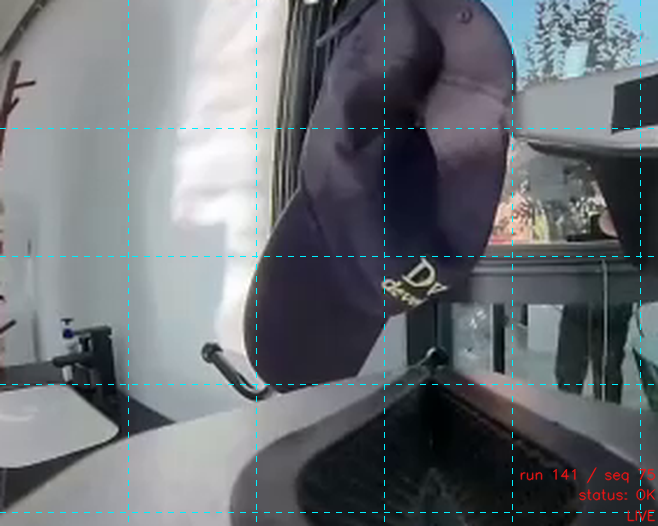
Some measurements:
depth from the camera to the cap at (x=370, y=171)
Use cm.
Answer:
16.8 cm
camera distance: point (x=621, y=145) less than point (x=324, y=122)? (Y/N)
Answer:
Y
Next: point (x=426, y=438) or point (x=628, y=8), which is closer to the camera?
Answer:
point (x=426, y=438)
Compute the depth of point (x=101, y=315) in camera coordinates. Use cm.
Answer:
96.5 cm
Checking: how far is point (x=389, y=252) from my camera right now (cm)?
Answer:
17.6 cm
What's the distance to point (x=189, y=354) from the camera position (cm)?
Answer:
74.2 cm
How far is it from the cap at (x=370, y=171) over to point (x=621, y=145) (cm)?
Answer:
11.4 cm
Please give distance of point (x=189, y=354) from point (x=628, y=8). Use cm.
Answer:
121.2 cm
